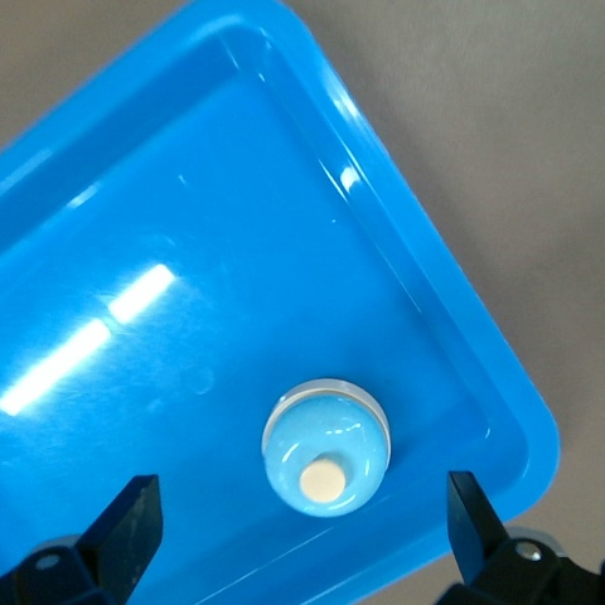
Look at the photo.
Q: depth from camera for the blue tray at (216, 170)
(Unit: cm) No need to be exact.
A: 23 centimeters or so.
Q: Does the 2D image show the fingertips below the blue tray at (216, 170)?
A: Yes.
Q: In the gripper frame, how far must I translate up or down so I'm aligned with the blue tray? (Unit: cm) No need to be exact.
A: 12 centimeters up relative to the gripper axis.
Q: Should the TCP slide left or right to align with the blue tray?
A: Pretty sure it's left.
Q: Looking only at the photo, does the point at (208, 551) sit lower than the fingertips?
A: Yes.
